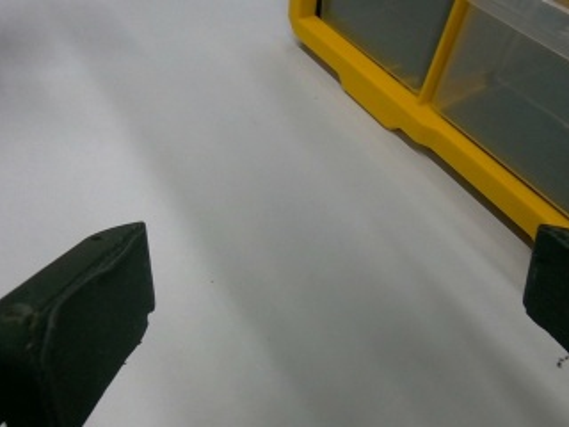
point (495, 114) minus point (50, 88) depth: -7.2 centimeters.
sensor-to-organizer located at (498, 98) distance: 19.0 centimeters.
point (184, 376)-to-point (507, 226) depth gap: 5.1 centimeters.
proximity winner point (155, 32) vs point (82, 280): Point (82, 280).
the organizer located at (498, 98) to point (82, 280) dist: 20.2 centimeters.
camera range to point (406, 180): 22.9 centimeters.
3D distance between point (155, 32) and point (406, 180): 23.3 centimeters.
